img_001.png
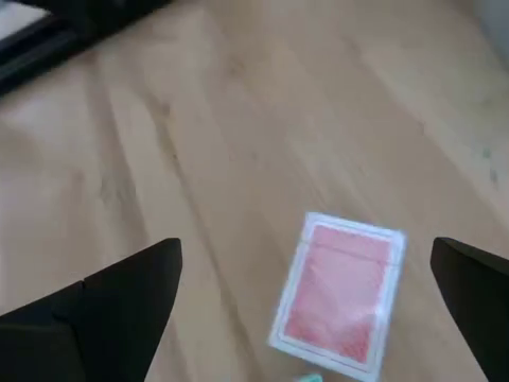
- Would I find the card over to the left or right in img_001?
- Right.
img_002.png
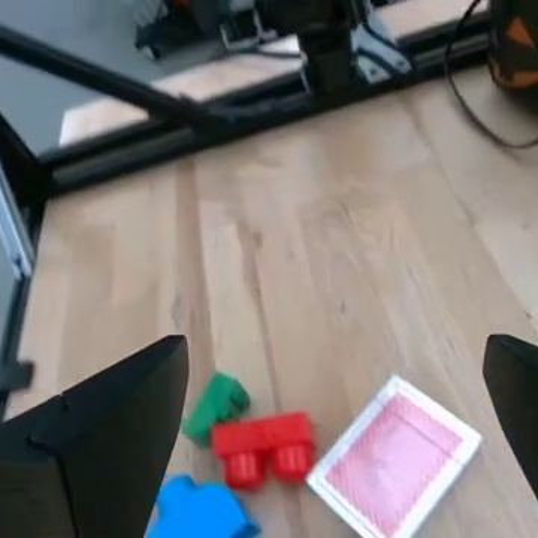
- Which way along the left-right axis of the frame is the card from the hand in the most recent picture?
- Right.
